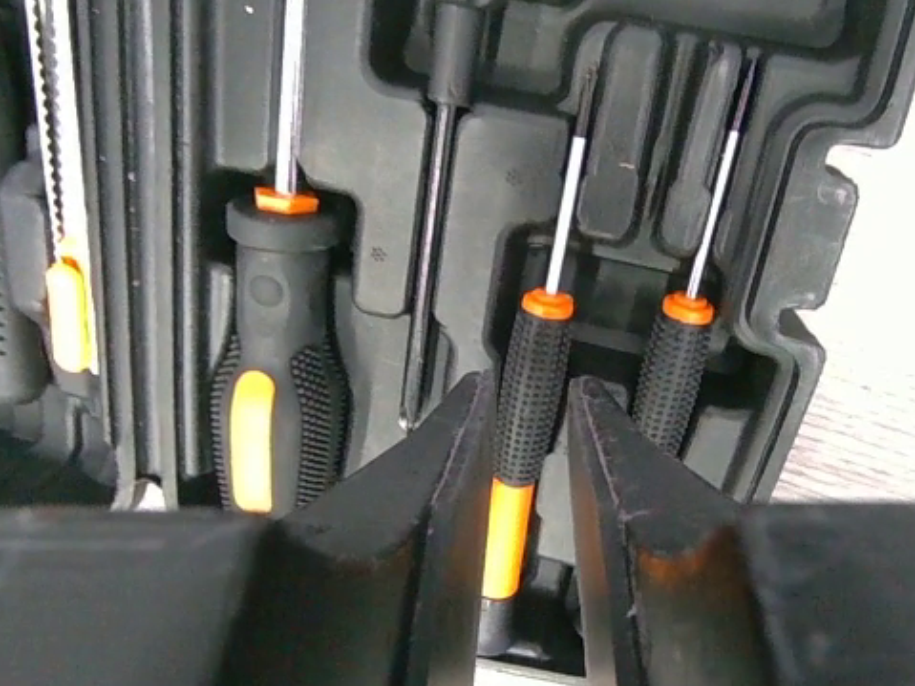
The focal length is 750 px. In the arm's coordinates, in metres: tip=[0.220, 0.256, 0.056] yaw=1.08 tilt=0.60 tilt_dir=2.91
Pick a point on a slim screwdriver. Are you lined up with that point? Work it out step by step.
Slim screwdriver: at (528, 377)
Where the gripper would land, going straight down: (544, 357)
Gap right in the image ≈ -0.004 m
Gap up in the image ≈ -0.005 m
Image right, in the arm's axes = (cos(yaw), sin(yaw)) = (cos(1.08), sin(1.08)) = (0.471, 0.882)
Image up, in the arm's axes = (-sin(yaw), cos(yaw)) = (-0.882, 0.471)
Move = gap right × image right + gap up × image up = -0.004 × (0.471, 0.882) + (-0.005) × (-0.882, 0.471) = (0.003, -0.006) m
Target = tip + move = (0.220, 0.256) + (0.003, -0.006) = (0.223, 0.250) m
Distance to move = √(0.003² + (-0.006)²) = 0.007 m
Lined up (within 0.02 m)? 0.007 < 0.02, so yes
